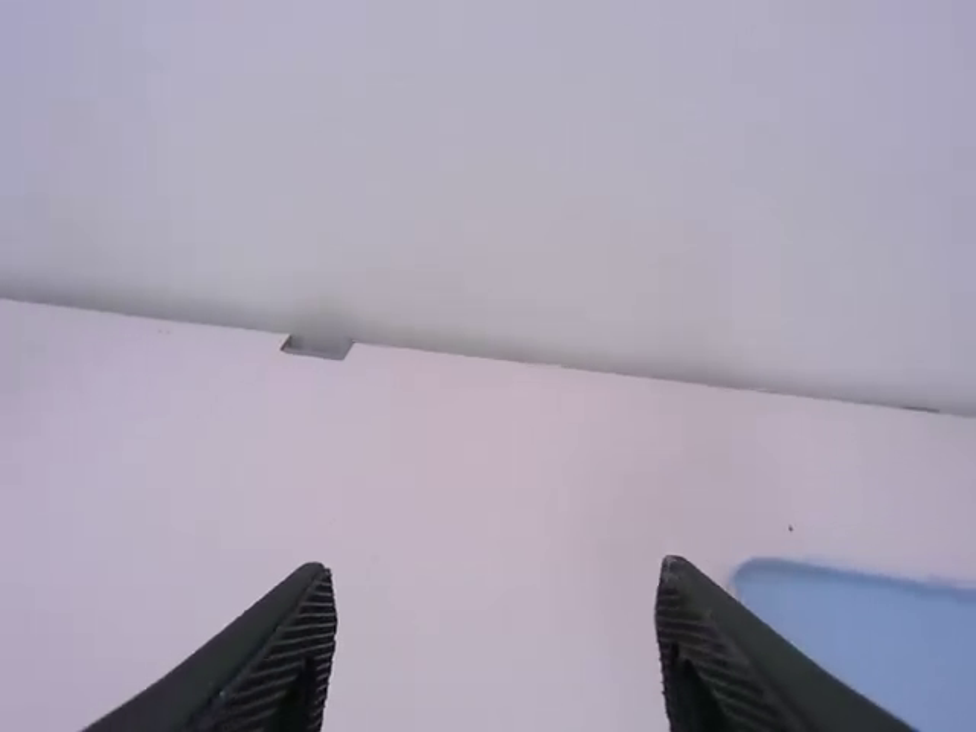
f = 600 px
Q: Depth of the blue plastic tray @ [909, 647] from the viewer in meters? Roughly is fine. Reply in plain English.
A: 0.35 meters from the camera.
